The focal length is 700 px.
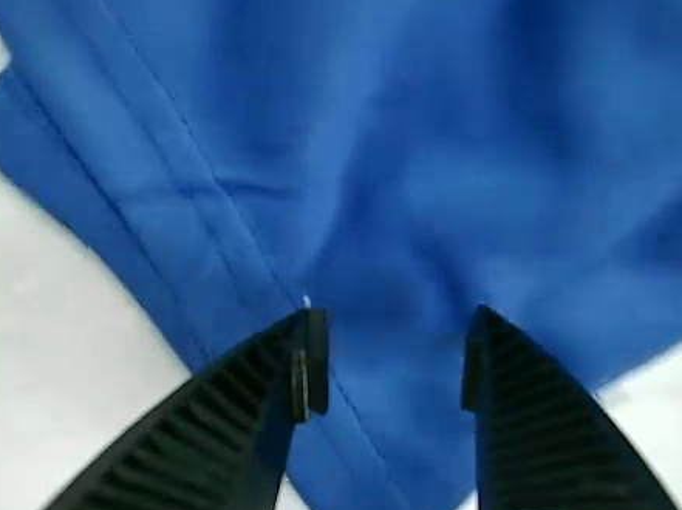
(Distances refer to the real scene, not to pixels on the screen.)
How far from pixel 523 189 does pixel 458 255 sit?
0.02 metres

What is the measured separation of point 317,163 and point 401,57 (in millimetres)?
27

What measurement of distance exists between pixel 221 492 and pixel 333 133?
78 millimetres

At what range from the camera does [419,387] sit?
0.16 metres

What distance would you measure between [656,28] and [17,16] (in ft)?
0.42

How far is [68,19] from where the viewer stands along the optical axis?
14.3 centimetres

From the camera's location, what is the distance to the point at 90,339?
0.17 metres

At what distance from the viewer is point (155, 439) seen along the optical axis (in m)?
0.10

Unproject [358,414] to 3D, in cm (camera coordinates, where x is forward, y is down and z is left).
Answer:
(16.5, 3.8, -0.4)

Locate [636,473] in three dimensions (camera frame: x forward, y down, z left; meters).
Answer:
(0.088, 0.028, -0.037)

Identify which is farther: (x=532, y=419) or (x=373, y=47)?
(x=373, y=47)

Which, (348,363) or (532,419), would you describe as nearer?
(532,419)

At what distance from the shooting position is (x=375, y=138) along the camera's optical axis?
145 millimetres

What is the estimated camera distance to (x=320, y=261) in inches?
6.00

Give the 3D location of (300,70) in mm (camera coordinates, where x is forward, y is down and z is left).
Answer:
(140, -37, 8)

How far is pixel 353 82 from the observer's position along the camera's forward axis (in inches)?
5.53

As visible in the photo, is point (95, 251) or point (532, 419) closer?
point (532, 419)

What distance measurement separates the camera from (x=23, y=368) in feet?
0.56

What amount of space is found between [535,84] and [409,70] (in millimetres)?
26

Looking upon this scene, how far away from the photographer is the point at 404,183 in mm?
146

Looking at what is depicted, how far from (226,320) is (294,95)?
0.05 metres
